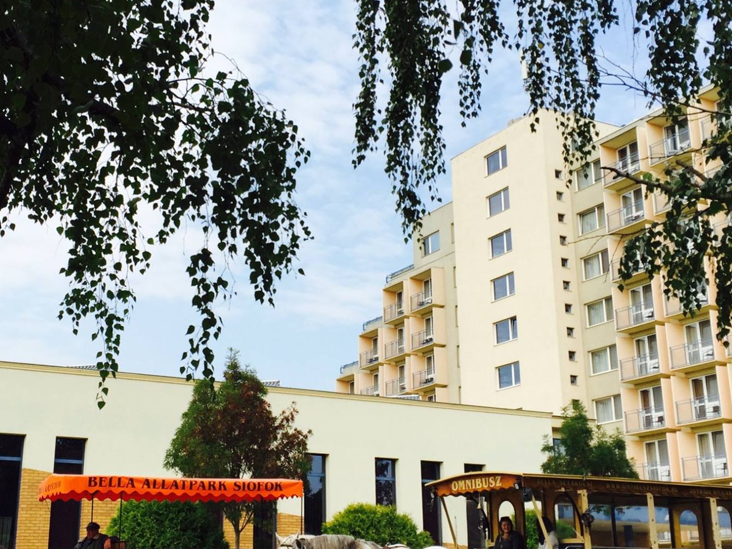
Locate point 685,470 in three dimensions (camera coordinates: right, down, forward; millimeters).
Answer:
(15845, 9778, 48611)

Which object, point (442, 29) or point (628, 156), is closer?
point (442, 29)

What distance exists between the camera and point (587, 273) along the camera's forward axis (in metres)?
55.0

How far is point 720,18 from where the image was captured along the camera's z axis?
8.30m

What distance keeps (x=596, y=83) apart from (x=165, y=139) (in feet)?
14.0

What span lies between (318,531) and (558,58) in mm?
22359

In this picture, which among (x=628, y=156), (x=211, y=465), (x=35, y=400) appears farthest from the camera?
(x=628, y=156)

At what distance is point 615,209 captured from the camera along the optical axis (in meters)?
54.3

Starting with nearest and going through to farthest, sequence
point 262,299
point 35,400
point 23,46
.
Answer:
point 23,46 → point 262,299 → point 35,400

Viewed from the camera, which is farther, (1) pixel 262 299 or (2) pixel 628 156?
(2) pixel 628 156

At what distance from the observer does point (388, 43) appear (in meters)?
8.70

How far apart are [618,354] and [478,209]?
13.0 metres

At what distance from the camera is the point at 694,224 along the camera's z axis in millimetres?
9377

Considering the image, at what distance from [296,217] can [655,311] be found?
45.6m

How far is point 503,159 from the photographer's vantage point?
194 ft

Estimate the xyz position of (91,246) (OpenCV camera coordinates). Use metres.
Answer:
(-2.47, -0.26, 8.58)

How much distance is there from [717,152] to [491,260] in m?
50.1

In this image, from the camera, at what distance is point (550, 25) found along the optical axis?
929cm

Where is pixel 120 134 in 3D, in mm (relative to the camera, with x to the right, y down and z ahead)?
(-1820, -1038, 7134)

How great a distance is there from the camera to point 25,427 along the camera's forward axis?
2532 centimetres

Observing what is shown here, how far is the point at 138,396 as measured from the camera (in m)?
27.3

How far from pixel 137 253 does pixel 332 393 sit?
2198 centimetres
